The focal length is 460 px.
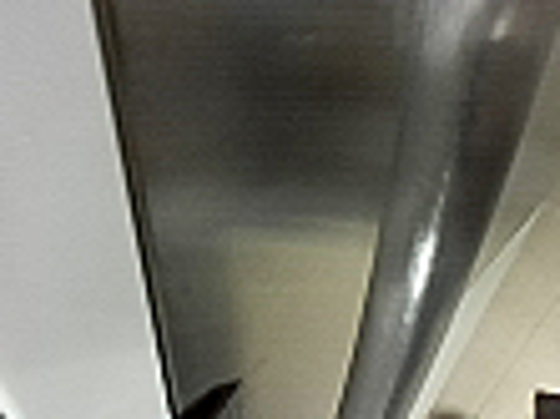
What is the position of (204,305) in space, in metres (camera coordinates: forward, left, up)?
(0.166, 0.027, -0.034)

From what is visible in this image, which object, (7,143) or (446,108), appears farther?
(446,108)

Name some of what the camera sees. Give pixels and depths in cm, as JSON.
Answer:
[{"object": "dishwasher", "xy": [259, 194], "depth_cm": 14.9}]

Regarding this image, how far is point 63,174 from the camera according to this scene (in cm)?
10.9

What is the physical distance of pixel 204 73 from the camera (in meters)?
0.12

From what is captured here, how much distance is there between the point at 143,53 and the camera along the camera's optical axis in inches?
4.13

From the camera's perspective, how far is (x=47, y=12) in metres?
0.09

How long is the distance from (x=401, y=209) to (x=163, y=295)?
0.08 m

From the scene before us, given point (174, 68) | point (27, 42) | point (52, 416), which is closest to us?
point (27, 42)

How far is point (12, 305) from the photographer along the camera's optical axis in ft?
0.39

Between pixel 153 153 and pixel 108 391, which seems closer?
pixel 153 153

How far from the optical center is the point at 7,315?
0.393 ft

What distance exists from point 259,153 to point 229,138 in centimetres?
1.2

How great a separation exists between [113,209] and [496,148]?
125 mm

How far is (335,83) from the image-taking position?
0.14 meters

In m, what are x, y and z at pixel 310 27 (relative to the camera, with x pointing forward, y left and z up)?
(0.122, -0.008, 0.049)

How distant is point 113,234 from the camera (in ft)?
0.42

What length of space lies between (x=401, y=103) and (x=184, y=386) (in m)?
0.14
